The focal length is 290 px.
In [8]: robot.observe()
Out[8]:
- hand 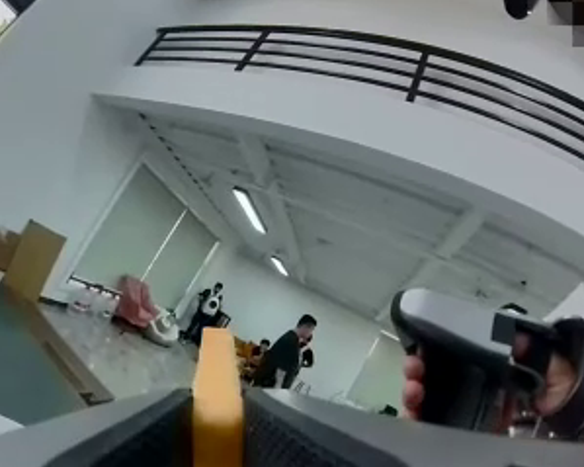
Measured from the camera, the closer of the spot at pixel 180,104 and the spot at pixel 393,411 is the spot at pixel 180,104.
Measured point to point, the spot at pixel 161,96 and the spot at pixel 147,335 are 404 cm apart.
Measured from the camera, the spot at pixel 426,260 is 322 cm away.
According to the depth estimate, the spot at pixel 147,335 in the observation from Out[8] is 459 cm from the camera.
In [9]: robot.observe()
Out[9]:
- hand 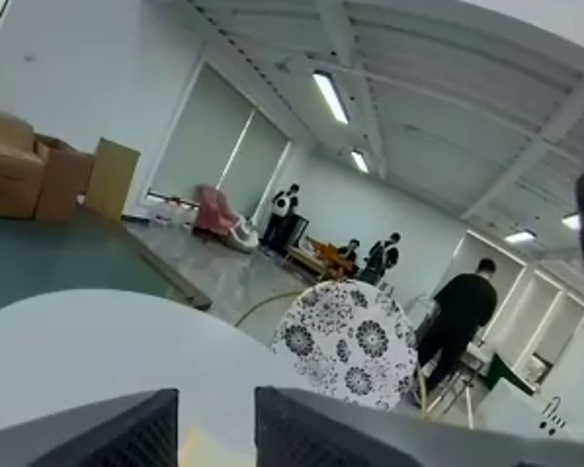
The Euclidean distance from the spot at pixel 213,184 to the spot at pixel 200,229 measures 84 cm.
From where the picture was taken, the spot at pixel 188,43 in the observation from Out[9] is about 323 cm away.
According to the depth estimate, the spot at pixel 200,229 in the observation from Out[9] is 503 cm from the camera.
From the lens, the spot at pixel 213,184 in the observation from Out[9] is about 506 cm away.
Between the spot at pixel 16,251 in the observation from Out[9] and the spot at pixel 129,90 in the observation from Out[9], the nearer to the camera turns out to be the spot at pixel 16,251 in the observation from Out[9].
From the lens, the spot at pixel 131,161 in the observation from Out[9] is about 320 cm away.
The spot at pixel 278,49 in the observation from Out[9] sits 341 cm from the camera.
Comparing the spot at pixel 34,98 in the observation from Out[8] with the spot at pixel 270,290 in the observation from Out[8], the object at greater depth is the spot at pixel 270,290 in the observation from Out[8].
